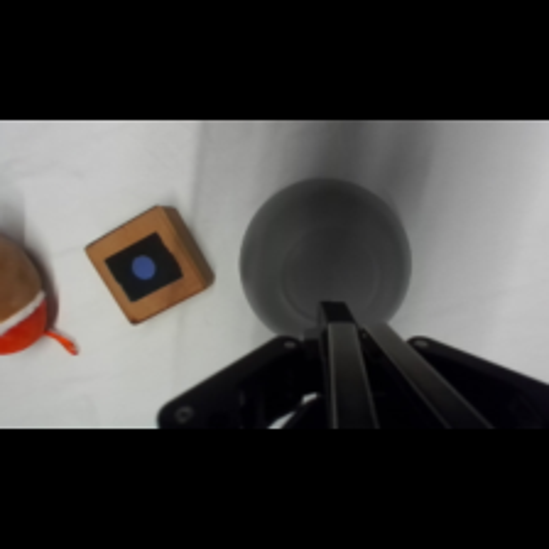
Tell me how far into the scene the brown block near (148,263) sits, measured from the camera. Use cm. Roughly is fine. Around 28 cm
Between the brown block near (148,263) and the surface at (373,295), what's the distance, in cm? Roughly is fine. Around 21 cm
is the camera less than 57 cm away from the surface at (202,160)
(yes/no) Yes
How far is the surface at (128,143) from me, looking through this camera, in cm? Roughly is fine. Around 30 cm
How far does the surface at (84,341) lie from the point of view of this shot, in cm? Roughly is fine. Around 34 cm
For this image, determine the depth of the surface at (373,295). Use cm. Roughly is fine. Around 26 cm
